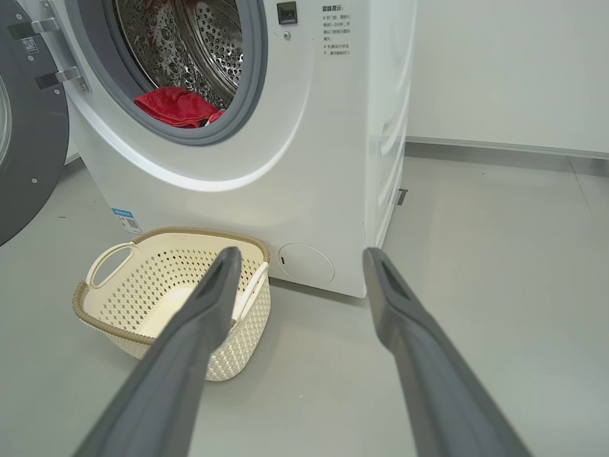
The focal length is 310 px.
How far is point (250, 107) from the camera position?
1.427 feet

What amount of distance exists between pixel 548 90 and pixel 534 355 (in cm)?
65.2

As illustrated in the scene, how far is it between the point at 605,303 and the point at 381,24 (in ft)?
1.946

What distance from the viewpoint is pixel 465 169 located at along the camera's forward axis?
97.4 centimetres

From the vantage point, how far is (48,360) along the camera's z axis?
20.81 inches

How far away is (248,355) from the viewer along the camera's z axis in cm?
47.4

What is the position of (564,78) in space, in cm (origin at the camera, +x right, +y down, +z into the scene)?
(60.3, -34.8, 75.5)

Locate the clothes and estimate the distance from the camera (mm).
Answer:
(174, 106), 537 mm

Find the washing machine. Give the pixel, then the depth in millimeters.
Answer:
(327,158), 419 millimeters

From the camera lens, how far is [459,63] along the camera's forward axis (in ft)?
2.658

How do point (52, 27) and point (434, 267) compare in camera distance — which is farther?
point (434, 267)

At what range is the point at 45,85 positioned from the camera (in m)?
0.459

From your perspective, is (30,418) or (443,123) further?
(443,123)

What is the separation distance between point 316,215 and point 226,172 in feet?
0.543

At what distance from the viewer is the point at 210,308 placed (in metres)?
0.084

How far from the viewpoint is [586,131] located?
31.65 inches

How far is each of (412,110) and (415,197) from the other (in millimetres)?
248

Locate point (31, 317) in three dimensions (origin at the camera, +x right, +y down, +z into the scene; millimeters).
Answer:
(-599, 194, 622)

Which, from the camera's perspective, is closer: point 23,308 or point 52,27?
point 52,27
